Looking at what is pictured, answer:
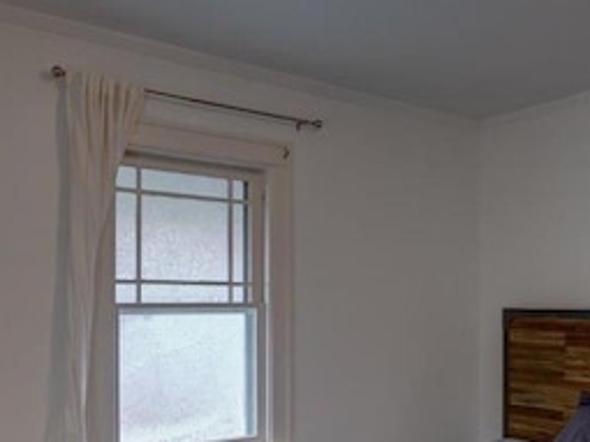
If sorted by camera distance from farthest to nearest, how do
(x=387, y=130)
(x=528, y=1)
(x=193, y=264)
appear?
(x=387, y=130), (x=193, y=264), (x=528, y=1)

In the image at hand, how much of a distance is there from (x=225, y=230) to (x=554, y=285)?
6.16 feet

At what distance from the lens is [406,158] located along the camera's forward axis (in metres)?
3.99

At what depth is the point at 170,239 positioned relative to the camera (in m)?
3.16

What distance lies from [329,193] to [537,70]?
1.18 meters

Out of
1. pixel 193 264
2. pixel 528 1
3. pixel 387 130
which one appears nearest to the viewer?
pixel 528 1

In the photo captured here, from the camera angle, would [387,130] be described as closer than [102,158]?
No

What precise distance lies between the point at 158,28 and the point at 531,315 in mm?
2457

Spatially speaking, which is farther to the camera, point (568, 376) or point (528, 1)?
point (568, 376)

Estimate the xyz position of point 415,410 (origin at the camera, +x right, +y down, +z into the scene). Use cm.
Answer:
(70, 110, 382)

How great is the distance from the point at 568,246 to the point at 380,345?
118cm

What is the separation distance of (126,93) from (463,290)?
230cm

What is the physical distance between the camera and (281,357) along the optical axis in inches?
131

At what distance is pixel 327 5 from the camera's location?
2728 millimetres

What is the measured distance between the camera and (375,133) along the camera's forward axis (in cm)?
387

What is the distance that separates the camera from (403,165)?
397cm

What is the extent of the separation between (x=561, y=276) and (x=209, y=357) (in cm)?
200

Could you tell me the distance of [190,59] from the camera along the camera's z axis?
3.23 metres

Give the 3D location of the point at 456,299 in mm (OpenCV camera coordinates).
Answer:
(994, 487, 4110)

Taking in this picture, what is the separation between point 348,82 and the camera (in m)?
3.62

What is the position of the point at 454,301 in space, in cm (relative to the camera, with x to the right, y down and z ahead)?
(98, 50, 409)

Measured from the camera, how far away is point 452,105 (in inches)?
158

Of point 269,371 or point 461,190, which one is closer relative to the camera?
point 269,371
